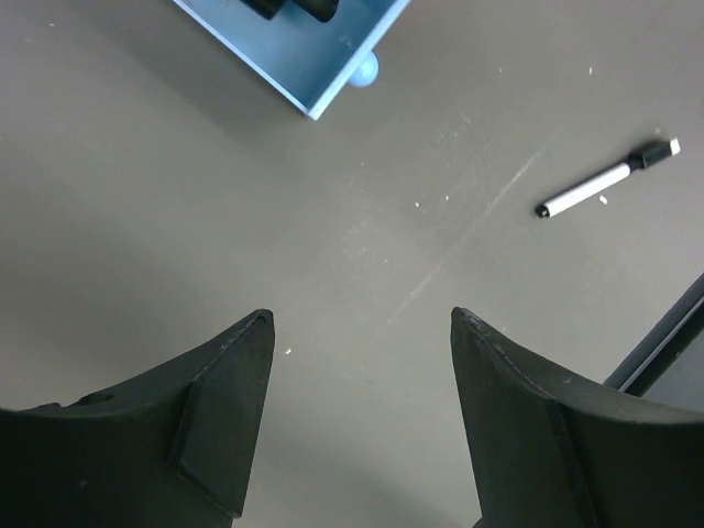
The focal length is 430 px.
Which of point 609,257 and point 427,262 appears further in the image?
point 609,257

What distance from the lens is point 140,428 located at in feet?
0.206

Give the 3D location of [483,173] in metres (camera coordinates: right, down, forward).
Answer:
(0.085, -0.062, 0.288)

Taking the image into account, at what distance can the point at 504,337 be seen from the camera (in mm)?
115

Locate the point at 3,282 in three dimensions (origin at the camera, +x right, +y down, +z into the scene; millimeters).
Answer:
(-205, 10, 246)

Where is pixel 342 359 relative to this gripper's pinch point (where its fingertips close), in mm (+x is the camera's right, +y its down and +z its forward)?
(-11, 47, 151)

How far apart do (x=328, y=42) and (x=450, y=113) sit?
8.7cm

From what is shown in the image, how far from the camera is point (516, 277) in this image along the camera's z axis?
1.025 ft

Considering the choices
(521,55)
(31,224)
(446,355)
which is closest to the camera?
(31,224)

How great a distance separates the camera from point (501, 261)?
1.007 feet

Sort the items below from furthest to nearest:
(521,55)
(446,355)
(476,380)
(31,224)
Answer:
(446,355)
(521,55)
(31,224)
(476,380)

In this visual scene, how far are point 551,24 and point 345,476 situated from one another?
346 millimetres

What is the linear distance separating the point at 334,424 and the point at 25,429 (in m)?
0.285

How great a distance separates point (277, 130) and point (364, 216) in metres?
0.075

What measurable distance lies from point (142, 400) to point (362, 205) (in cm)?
21.7

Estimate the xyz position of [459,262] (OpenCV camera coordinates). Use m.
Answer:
(0.071, -0.002, 0.301)

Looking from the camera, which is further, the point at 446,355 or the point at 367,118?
the point at 446,355

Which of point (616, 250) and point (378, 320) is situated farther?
point (616, 250)

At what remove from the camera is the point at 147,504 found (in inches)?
2.72

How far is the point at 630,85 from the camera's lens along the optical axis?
11.61 inches

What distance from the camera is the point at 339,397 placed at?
12.09 inches

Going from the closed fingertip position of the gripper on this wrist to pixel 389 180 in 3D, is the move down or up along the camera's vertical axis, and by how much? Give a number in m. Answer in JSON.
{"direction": "up", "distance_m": 0.073}

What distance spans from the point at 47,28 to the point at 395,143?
0.648 feet

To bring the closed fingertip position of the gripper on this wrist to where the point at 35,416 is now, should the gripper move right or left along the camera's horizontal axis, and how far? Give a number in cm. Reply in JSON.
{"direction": "left", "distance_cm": 3.4}

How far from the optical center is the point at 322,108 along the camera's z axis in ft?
0.615

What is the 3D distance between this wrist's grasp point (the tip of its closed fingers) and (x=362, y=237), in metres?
0.138

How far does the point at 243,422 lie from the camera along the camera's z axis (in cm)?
11.5
